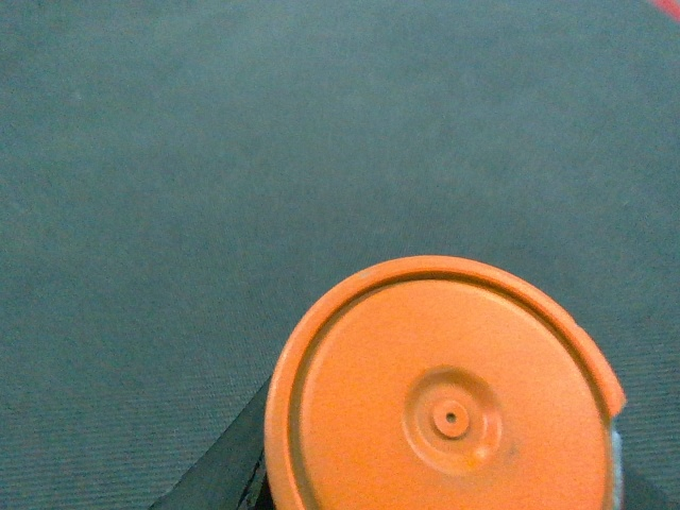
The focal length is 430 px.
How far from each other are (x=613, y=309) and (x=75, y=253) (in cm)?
31.7

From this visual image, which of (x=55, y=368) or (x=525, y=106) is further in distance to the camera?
(x=525, y=106)

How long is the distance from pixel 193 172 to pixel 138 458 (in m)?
0.201

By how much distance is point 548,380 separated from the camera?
0.062 metres

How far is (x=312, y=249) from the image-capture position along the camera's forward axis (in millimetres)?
261

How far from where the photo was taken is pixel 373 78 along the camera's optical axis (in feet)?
1.325

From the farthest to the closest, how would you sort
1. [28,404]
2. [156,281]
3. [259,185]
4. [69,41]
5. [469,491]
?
1. [69,41]
2. [259,185]
3. [156,281]
4. [28,404]
5. [469,491]

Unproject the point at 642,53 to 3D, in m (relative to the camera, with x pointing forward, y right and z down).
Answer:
(0.422, 0.293, -0.210)

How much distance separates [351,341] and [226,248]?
0.705 ft

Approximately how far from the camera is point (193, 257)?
0.260 metres

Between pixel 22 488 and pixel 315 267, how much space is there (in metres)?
0.167

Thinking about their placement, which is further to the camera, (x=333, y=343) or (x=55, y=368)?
(x=55, y=368)

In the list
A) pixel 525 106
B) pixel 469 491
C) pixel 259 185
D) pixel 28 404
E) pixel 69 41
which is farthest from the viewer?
pixel 69 41

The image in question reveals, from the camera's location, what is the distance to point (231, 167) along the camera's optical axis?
0.318m

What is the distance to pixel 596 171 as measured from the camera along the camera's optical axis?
11.94 inches

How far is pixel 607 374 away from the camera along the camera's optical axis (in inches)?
2.48

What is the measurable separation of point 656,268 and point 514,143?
0.135 meters

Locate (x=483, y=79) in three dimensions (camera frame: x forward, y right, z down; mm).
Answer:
(396, 127, -173)

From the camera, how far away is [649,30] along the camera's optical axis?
17.98 inches

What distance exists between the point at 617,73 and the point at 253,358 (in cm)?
41.8

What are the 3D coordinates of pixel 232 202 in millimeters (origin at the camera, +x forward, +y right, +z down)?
(292, -79, -42)

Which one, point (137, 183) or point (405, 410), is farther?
point (137, 183)

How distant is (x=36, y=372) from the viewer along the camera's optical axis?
0.704ft
